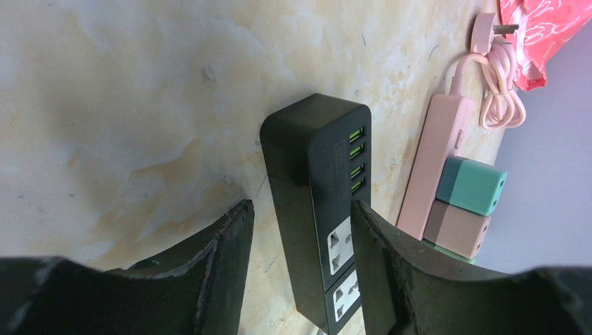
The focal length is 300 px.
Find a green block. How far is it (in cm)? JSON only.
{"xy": [471, 181], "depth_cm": 25.7}
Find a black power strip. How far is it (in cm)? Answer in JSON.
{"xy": [315, 134], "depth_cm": 12.7}
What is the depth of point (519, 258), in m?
0.68
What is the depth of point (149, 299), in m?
0.05
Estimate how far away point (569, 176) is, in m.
0.58
